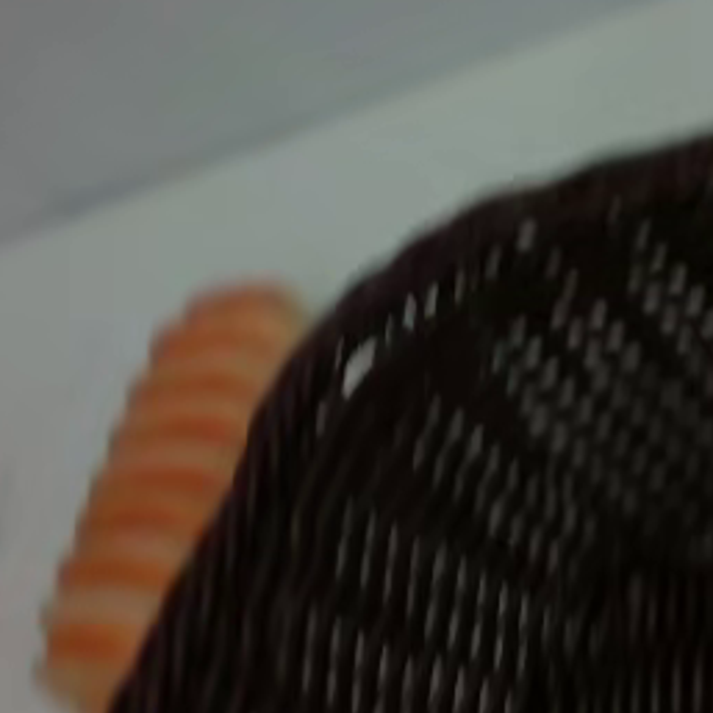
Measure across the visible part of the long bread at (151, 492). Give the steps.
True span ≈ 14.0 cm
Edge pixels: (54, 691), (256, 280)
Apparent span = √((256 - 54)² + (691 - 280)²) = 458 px
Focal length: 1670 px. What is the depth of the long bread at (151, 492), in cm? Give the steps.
Distance = focal length × true span / apparent span = 1670 × 14.0 / 458 = 51.0 cm
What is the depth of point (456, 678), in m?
0.377
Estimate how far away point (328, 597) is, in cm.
37.4
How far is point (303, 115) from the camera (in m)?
0.645
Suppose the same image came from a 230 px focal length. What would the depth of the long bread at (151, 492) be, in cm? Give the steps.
Distance = focal length × true span / apparent span = 230 × 14.0 / 458 = 7.0 cm
